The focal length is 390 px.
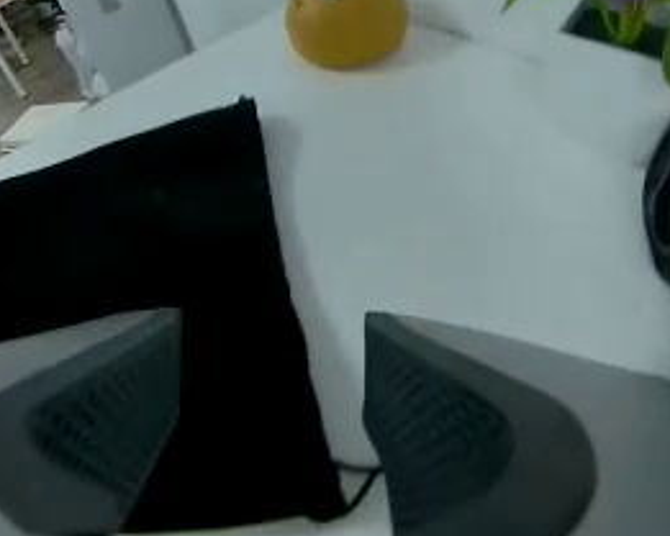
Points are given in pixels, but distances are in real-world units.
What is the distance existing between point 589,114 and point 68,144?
386mm

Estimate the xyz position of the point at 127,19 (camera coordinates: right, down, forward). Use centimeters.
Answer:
(-58.9, -67.3, 83.0)

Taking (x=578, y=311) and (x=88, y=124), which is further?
(x=88, y=124)

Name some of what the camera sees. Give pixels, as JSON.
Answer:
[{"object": "bag", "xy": [83, 252]}]

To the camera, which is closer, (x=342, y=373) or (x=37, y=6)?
(x=342, y=373)

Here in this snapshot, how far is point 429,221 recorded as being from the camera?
194 mm

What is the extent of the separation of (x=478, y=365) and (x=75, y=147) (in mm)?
340

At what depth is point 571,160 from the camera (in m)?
0.196

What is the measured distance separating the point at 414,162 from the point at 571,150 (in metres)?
0.089

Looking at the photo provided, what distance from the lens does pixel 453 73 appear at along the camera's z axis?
251 mm

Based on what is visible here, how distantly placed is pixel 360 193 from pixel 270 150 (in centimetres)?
7.2

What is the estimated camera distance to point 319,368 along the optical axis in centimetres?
16.7

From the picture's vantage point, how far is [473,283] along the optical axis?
175mm

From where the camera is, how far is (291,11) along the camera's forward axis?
0.252 m

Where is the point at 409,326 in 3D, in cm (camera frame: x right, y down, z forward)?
(1.8, 1.5, 10.1)

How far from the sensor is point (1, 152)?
181.9 centimetres

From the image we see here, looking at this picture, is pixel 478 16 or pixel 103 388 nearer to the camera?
pixel 103 388

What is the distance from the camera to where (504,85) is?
234 mm
